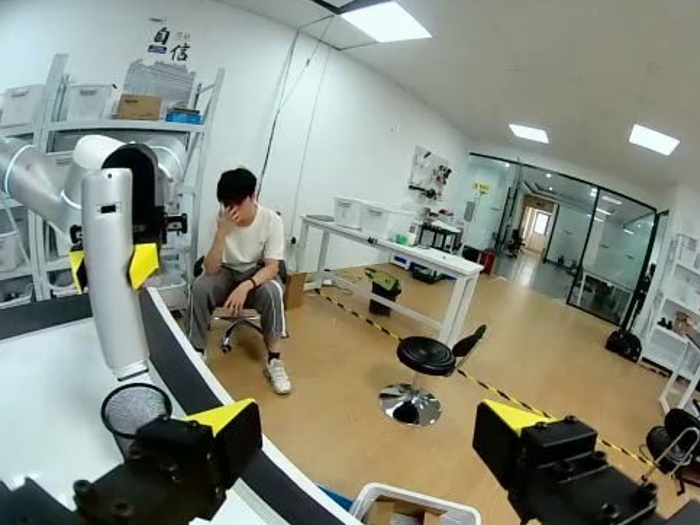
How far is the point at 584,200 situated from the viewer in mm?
4653

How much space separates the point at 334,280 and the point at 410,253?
4.449 feet

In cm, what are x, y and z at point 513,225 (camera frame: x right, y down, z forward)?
(328.8, -82.0, 553.2)

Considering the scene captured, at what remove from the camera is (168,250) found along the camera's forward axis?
72.07 inches

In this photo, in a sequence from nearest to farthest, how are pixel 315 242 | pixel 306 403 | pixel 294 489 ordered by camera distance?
1. pixel 294 489
2. pixel 306 403
3. pixel 315 242

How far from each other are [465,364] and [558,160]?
16.922 feet

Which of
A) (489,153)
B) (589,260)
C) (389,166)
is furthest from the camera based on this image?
(489,153)

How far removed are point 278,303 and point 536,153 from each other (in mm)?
5996

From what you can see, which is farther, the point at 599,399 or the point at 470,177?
the point at 470,177

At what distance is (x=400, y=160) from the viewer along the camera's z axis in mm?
4337

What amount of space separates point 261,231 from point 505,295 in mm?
4088

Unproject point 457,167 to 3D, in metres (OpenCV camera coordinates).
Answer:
(2.111, -1.940, 5.657)

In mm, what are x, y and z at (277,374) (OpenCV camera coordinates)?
(-412, 621, 1597)

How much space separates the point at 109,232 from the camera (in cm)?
18.8

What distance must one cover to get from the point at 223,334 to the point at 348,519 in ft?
6.66

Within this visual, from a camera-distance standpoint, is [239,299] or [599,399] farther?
[599,399]

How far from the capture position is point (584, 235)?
4.68 meters

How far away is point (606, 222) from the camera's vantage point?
4379 mm

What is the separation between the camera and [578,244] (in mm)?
4772

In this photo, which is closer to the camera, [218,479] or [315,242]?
[218,479]

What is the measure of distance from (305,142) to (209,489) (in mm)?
3375

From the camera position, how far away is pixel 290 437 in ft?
4.15

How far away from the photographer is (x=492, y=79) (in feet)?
9.68
